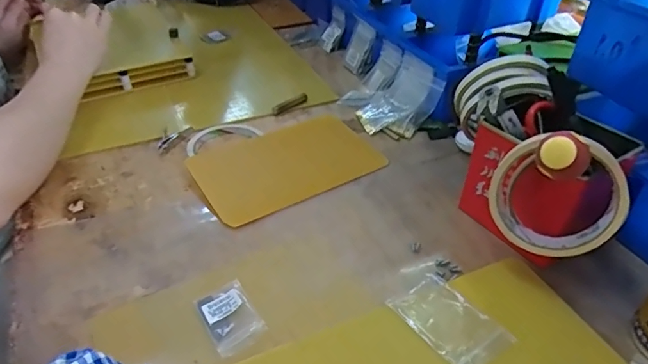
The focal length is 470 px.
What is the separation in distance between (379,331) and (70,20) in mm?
521

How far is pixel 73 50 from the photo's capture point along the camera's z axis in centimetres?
57.0

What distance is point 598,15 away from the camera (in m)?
0.41

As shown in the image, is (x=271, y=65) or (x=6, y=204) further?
(x=271, y=65)

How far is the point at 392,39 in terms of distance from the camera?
2.144 ft

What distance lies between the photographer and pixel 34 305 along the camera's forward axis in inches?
14.55

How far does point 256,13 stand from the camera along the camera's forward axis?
0.91m

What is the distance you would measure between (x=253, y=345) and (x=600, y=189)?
286 millimetres

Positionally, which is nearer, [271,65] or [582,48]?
[582,48]

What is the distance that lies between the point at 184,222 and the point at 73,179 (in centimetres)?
15.4

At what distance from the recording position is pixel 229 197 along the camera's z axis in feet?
1.51

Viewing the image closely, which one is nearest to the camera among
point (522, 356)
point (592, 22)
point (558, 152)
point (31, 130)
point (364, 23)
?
point (558, 152)

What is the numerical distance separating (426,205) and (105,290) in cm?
31.0

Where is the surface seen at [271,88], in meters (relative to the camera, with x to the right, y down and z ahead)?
(-0.088, -0.155, 0.783)

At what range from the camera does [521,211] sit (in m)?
0.38

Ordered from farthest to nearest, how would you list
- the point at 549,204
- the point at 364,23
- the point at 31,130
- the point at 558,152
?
the point at 364,23, the point at 31,130, the point at 549,204, the point at 558,152

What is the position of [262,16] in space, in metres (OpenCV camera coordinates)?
(-0.117, -0.312, 0.900)

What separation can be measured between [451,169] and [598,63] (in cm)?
16.6

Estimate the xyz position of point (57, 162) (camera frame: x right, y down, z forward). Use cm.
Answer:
(-29.5, -2.2, 51.1)

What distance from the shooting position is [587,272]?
404mm

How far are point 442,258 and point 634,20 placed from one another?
0.24m

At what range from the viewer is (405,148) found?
559 millimetres

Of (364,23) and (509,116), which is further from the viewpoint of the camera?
(364,23)
